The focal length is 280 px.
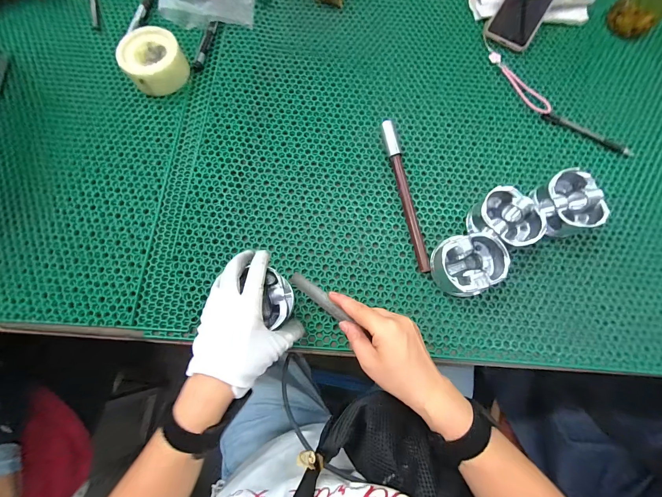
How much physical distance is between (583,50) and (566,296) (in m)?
0.45

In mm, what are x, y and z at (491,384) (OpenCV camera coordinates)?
(367, 312, 652)

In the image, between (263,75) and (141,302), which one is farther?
(263,75)

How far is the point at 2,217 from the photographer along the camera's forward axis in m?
0.43

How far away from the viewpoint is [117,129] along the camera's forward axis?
47.4 centimetres

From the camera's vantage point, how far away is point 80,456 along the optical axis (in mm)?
580

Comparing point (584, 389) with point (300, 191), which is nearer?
point (300, 191)

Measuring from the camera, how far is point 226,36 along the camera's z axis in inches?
20.25

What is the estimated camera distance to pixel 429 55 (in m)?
0.52

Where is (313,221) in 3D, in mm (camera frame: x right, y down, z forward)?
(-27, -42, 434)

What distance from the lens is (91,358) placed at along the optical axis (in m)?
0.60

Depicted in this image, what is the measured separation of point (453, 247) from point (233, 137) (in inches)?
14.96

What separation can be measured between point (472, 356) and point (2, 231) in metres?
0.71

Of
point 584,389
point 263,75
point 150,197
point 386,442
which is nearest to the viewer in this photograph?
point 386,442

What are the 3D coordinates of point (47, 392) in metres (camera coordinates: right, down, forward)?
(-0.517, 0.261, 0.518)

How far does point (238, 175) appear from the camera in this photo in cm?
45.0

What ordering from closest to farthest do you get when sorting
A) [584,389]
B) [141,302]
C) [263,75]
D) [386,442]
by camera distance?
[386,442] → [141,302] → [263,75] → [584,389]

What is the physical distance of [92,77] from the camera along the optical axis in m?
0.50

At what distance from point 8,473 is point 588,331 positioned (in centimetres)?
78.3

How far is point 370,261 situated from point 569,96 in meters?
0.46

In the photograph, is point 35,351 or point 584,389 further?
point 584,389

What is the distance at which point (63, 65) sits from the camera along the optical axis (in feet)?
1.69

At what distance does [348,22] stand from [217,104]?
289mm
